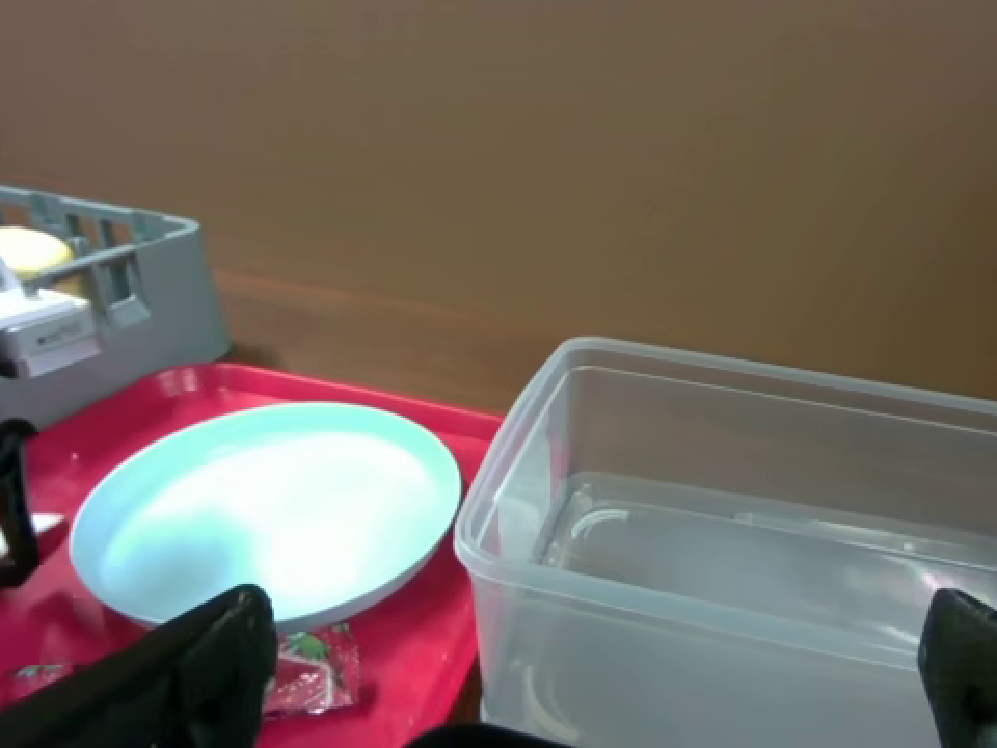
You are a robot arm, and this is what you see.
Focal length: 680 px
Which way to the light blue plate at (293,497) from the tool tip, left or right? left
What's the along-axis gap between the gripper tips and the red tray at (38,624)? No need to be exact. 0.14 meters
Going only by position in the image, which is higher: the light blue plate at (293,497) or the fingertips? the light blue plate at (293,497)
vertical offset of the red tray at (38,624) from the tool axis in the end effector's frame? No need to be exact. 0.15 meters down
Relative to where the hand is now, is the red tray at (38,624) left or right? left
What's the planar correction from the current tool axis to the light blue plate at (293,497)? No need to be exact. 0.17 meters to the left and 0.15 meters down
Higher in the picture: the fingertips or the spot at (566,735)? the fingertips
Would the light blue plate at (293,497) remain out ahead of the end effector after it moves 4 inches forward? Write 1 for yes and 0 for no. 1
